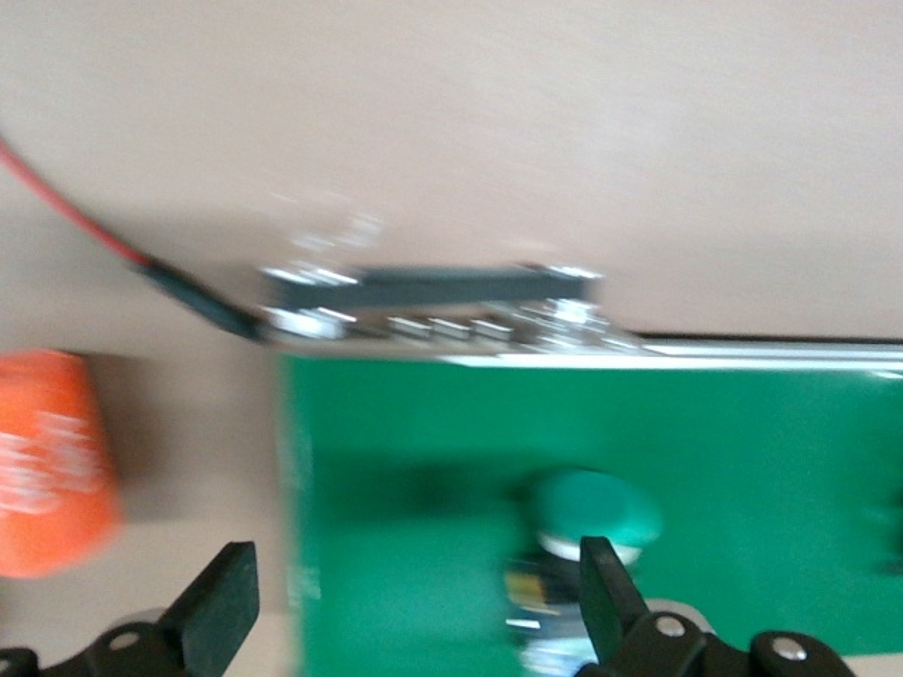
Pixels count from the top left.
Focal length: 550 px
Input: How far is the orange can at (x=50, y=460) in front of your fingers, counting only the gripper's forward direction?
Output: 5.1 centimetres from the fingertips.
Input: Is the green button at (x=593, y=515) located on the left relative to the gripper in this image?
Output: No
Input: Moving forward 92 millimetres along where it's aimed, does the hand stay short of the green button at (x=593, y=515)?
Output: No
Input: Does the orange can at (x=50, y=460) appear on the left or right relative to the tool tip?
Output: Going by the photo, left.
